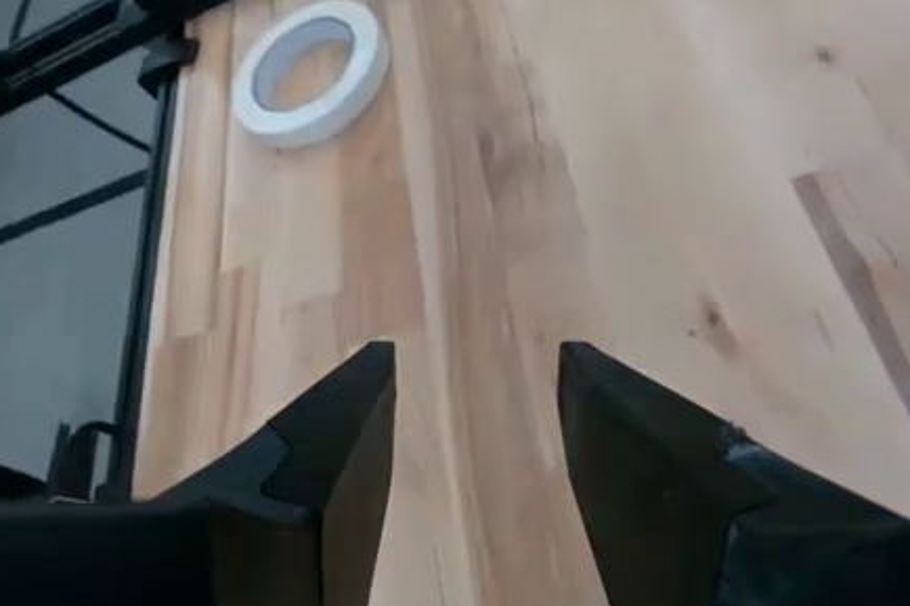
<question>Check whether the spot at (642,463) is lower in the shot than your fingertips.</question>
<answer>Yes.</answer>
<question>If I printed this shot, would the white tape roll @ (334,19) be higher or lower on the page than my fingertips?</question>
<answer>In the shot, the white tape roll @ (334,19) appears higher than the fingertips.</answer>
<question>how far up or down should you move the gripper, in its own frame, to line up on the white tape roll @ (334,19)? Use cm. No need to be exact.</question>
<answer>For the arm to point straight at the white tape roll @ (334,19), its up/down shift in the gripper's frame is 4cm up.</answer>
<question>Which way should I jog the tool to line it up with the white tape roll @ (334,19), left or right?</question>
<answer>From the hand's current position, the white tape roll @ (334,19) is to the left.</answer>
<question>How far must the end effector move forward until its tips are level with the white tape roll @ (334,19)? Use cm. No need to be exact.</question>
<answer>The along-axis distance from the fingertips to the white tape roll @ (334,19) works out to 40cm.</answer>
